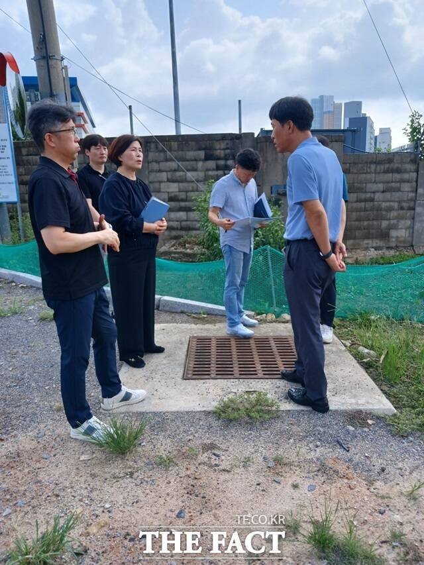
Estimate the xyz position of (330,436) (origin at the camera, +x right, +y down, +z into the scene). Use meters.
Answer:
(0.71, 0.92, 2.50)

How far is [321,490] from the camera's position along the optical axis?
2062 millimetres

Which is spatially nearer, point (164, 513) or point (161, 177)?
point (164, 513)

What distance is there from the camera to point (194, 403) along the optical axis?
289cm

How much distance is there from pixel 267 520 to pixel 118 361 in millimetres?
2076

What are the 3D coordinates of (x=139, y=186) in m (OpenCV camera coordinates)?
(-0.59, -0.78, 3.39)

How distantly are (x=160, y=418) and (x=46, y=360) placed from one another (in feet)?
5.12

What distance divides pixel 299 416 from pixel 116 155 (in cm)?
230

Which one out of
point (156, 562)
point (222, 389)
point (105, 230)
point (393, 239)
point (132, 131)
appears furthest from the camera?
point (132, 131)

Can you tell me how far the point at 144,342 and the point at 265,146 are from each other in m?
5.86

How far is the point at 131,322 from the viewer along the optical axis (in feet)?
11.0

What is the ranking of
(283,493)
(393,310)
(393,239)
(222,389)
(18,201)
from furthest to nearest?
(393,239)
(18,201)
(393,310)
(222,389)
(283,493)

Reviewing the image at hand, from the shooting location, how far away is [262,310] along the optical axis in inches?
192

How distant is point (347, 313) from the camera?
15.4 ft

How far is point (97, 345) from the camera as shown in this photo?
266cm

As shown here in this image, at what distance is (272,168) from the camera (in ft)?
27.5

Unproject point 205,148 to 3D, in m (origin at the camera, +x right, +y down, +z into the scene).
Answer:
(-0.14, -2.67, 8.34)

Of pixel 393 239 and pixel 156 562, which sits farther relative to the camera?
pixel 393 239

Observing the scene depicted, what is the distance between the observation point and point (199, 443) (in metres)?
2.47

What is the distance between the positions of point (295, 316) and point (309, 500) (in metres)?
1.11

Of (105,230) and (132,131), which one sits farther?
(132,131)

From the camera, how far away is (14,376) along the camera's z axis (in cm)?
348

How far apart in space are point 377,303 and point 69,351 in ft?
11.6
